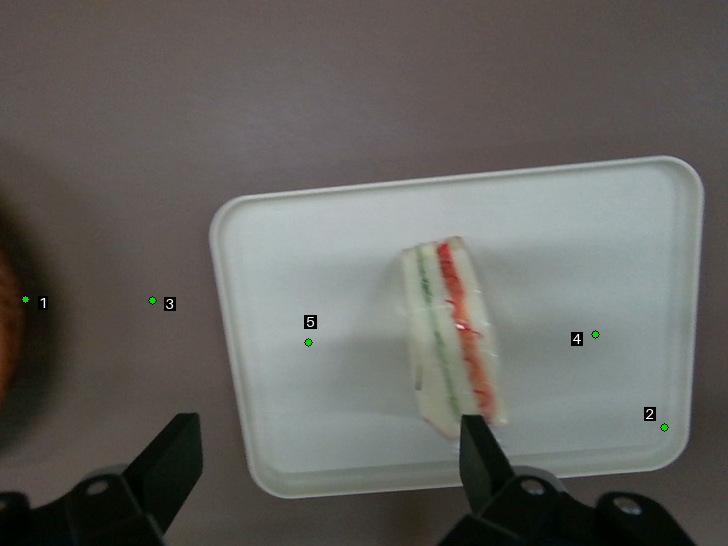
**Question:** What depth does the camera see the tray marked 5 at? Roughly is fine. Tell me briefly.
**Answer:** About 15 inches from the camera.

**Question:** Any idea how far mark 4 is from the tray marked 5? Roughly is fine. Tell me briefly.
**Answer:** About 9 inches, straight-line.

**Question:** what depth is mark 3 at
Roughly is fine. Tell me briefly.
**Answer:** Roughly 14 inches.

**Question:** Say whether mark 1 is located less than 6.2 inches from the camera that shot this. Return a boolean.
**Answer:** false

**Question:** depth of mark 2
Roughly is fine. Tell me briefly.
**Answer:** Approximately 15 inches.

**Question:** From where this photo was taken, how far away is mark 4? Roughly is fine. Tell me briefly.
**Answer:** It's 14 inches away.

